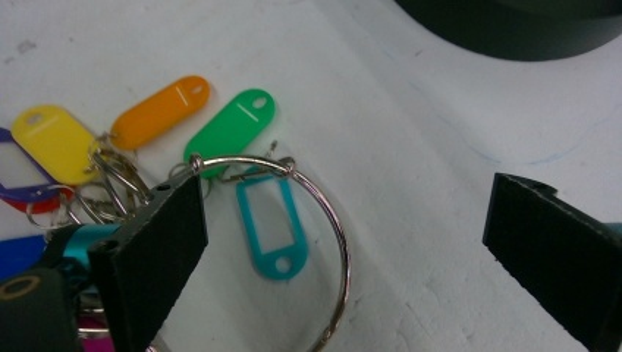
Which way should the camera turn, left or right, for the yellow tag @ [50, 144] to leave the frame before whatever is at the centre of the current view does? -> Right
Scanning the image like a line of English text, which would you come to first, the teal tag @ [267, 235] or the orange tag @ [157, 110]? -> The orange tag
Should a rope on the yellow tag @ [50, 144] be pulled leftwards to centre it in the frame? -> No
